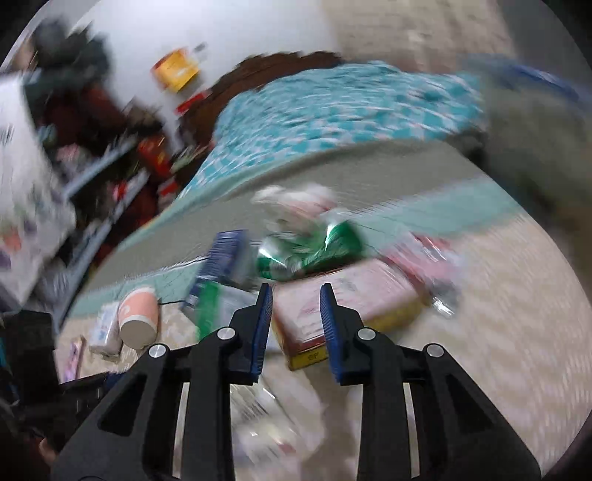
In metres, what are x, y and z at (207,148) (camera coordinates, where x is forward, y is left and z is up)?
(1.827, 0.796, 0.801)

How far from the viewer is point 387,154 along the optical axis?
398 mm

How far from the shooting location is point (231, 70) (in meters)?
1.732

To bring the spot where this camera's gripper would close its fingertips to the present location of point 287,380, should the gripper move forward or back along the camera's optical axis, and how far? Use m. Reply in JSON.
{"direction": "forward", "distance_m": 0.038}

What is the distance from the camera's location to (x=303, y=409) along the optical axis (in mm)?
144

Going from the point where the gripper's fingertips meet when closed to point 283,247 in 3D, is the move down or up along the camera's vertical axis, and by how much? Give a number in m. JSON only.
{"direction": "up", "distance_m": 0.028}

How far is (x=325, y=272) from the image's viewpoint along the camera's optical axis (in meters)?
0.191

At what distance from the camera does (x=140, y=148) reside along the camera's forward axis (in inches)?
62.57

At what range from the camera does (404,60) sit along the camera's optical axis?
1095 millimetres

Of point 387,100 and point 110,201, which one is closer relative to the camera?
point 387,100

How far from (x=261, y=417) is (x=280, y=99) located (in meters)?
1.945

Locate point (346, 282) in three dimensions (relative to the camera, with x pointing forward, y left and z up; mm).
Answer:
(168, -38, -34)

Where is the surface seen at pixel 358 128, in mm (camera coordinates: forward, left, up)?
(553, -168, 296)

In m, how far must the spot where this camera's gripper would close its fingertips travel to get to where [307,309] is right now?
0.025

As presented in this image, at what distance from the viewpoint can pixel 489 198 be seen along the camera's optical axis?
0.223m

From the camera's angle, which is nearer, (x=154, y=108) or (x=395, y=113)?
(x=395, y=113)

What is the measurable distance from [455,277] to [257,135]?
111.2 cm

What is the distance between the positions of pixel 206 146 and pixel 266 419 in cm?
216.0

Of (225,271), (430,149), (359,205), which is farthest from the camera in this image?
(430,149)

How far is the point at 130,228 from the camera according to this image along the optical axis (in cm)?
139.3

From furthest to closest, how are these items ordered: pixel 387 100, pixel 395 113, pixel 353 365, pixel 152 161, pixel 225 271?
pixel 152 161 > pixel 387 100 > pixel 395 113 > pixel 225 271 > pixel 353 365

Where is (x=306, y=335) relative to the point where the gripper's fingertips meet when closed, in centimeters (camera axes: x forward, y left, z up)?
(0.6, -0.5, -2.5)

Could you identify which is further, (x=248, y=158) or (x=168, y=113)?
(x=168, y=113)

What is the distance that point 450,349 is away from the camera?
5.28 inches

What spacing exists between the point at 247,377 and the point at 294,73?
2390 millimetres

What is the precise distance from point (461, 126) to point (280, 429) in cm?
63.2

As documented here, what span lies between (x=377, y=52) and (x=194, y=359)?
81.19 inches
